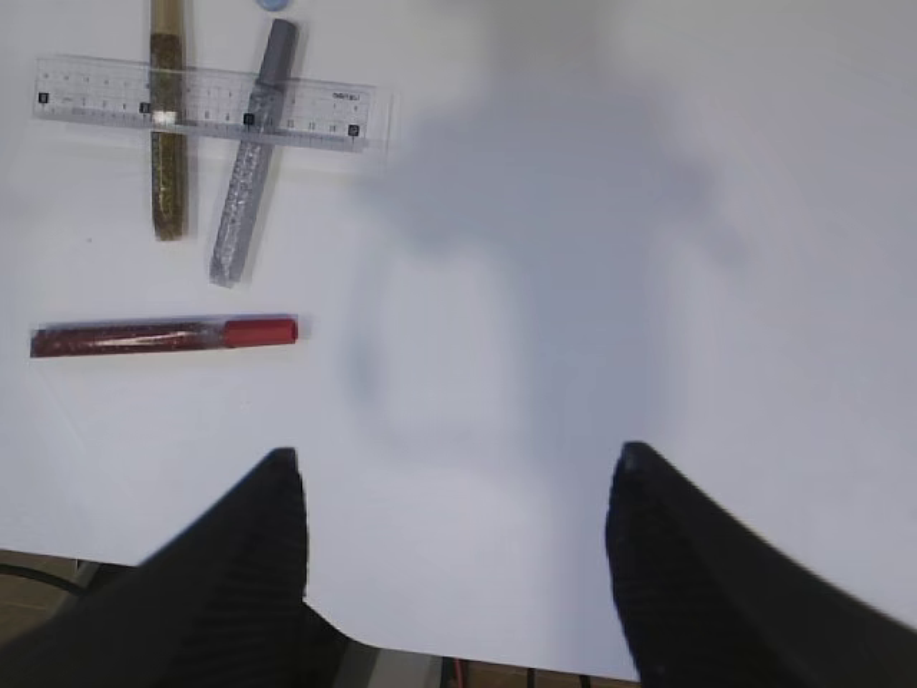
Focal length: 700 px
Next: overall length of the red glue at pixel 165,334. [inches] 5.1 in
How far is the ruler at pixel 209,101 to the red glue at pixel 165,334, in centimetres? 11.6 cm
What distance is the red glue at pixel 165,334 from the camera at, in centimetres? 34.4 cm
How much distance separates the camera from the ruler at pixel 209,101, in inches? 13.5 in
